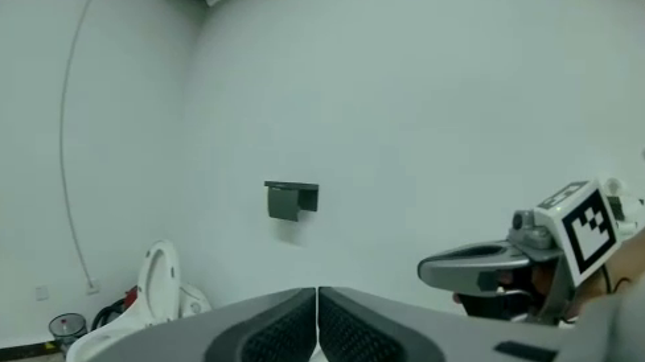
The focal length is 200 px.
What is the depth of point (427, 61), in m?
0.555
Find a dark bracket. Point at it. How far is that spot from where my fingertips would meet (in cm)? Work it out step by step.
Where the fingertips would meet: at (328, 277), depth ≈ 11.0 cm
Dark bracket: at (292, 198), depth ≈ 65.1 cm
Ahead = object depth − fingertip depth = 65.1 − 11.0 = 54.1 cm
Right of the fingertips ≈ -8.0 cm
Down from the fingertips ≈ -1.0 cm
Total distance = √(ahead² + right² + down²) = √(54.1² + (-8.0)² + (-1.0)²) = 54.7 cm
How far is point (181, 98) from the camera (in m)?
1.257
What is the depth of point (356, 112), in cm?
66.6
